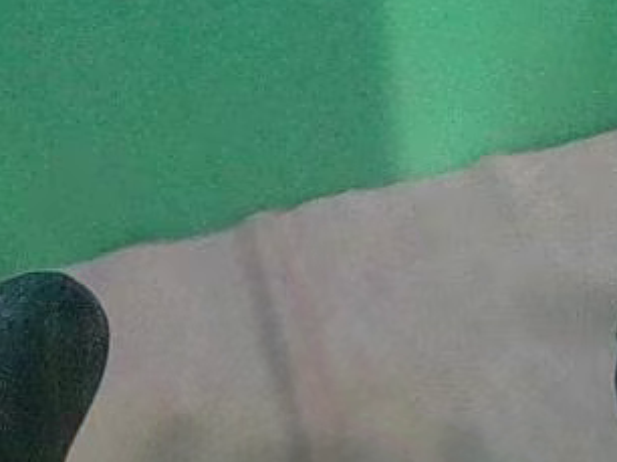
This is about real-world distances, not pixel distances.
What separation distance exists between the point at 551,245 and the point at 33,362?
0.909 feet

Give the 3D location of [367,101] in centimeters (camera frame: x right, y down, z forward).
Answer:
(2.4, -5.2, 33.4)

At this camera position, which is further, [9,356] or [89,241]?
[89,241]

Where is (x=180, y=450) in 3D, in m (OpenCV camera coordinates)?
(-0.041, 0.070, 0.260)

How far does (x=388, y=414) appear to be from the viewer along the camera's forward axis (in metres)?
0.264

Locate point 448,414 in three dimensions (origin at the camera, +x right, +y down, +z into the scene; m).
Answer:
(0.044, 0.058, 0.261)

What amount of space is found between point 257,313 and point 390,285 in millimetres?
52

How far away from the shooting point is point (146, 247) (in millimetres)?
348

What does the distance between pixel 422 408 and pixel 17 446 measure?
0.673 feet

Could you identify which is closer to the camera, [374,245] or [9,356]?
[9,356]

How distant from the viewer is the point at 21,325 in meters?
0.081

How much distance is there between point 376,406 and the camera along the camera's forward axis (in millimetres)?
267

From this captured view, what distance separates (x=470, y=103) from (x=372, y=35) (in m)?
0.056

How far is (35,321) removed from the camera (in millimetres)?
82

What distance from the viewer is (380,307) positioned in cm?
30.9

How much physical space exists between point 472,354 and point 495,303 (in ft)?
0.092

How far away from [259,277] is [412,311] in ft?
0.213

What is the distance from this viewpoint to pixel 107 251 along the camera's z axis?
0.341 m

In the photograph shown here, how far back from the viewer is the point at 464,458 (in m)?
0.245

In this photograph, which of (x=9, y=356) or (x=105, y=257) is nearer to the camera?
(x=9, y=356)

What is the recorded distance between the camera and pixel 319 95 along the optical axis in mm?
327
